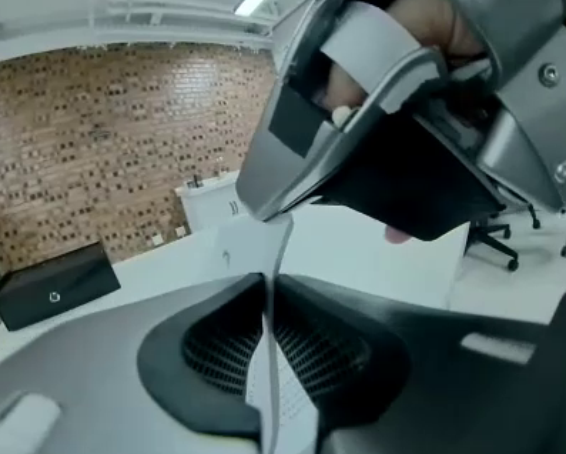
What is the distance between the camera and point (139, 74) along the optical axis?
1.495m

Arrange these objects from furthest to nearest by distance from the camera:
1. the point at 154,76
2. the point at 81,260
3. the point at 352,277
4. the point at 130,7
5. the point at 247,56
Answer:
the point at 247,56, the point at 154,76, the point at 130,7, the point at 81,260, the point at 352,277

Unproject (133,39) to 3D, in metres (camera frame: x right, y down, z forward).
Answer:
(-1.522, -1.800, 1.315)

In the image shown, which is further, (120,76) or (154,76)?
(154,76)

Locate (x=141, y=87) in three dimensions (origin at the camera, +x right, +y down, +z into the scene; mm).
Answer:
(-1404, -1304, 1552)

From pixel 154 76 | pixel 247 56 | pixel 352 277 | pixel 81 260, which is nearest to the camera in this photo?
pixel 352 277

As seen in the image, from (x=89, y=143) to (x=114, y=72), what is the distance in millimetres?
756

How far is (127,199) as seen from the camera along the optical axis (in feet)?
5.589

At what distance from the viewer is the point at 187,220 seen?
2.115 meters

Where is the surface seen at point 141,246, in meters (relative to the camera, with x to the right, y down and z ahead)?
(-1.335, 0.240, 1.855)

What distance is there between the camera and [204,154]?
2.120 meters

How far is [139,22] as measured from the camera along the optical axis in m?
1.305

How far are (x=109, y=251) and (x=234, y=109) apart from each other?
2.059 meters

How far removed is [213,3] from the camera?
135.4 centimetres

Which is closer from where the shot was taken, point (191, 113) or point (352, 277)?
point (352, 277)

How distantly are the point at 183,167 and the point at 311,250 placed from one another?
2041mm

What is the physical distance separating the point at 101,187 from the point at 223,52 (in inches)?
83.05

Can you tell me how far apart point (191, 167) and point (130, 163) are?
617 millimetres

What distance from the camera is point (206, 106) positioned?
6.638 feet

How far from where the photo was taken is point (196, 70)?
6.101 feet

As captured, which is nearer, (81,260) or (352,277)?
(352,277)

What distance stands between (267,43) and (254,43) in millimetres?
211

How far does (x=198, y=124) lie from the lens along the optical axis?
2.019 meters
